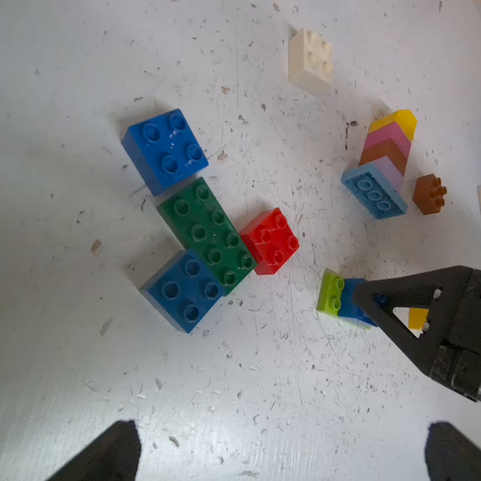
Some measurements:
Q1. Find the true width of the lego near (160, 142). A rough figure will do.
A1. roughly 3 cm

